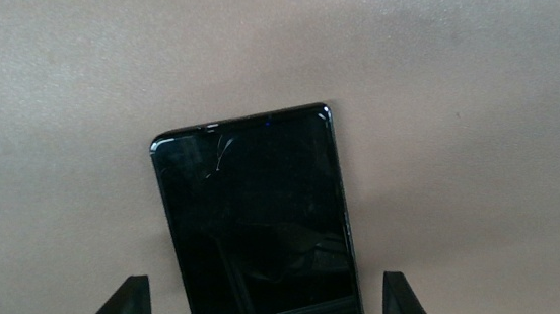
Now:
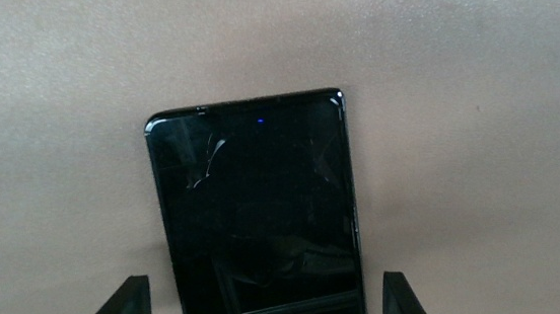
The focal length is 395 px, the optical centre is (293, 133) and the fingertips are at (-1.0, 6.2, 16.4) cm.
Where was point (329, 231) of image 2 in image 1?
[326, 233]
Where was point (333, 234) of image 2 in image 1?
[330, 236]
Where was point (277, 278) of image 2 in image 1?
[287, 275]
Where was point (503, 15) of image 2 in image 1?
[476, 27]
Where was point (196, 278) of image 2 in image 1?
[203, 283]
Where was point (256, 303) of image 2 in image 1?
[269, 308]
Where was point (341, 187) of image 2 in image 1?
[332, 194]
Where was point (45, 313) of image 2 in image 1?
[52, 313]
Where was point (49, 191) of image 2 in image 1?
[66, 209]
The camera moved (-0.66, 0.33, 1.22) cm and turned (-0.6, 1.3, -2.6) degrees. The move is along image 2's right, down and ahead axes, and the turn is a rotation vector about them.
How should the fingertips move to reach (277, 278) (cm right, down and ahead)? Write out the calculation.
In image 1: (287, 275)
Lens distortion: small
Without the rotation = (287, 275) rotated by (0.6, -1.3, 2.6) degrees = (272, 270)
Shift in y = 270 - 278 = -8 px, too small to triangulate
Depth ≈ 15.0 cm
Right of the camera = (x - centre x) × depth / focal length = (277 - 293) × 15.0 / 395 = -0.6 cm
Down from the camera = (y - centre y) × depth / focal length = (278 - 133) × 15.0 / 395 = 5.5 cm
Offset = (right, down, depth) - fingertips = (-0.6, 5.5, 15.0) - (-1.0, 6.2, 16.4) = (0.4, -0.7, -1.4) cm
If I closed now, would that point be between the fingertips? yes
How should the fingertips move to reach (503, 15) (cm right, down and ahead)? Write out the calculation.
In image 1: (476, 27)
Lens distortion: small
Without the rotation = (476, 27) rotated by (0.6, -1.3, 2.6) degrees = (470, 32)
Shift in x = 470 - 503 = -33 px
Pixels from centre = 470 - 293 = 177 px
Depth = (focal length × move right - pixels from centre × move ahead) / shift = (395 × (-0.66) - 177 × 1.22) / (-33) = (-260.7 - 215.94) / (-33) = -476.64 / (-33) = 14.4 cm
Right of the camera = (x - centre x) × depth / focal length = (503 - 293) × 14.4 / 395 = 7.7 cm
Down from the camera = (y - centre y) × depth / focal length = (15 - 133) × 14.4 / 395 = -4.3 cm
Offset = (right, down, depth) - fingertips = (7.7, -4.3, 14.4) - (-1.0, 6.2, 16.4) = (8.7, -10.5, -2.0) cm
If I closed now, would that point be between the fingertips? no
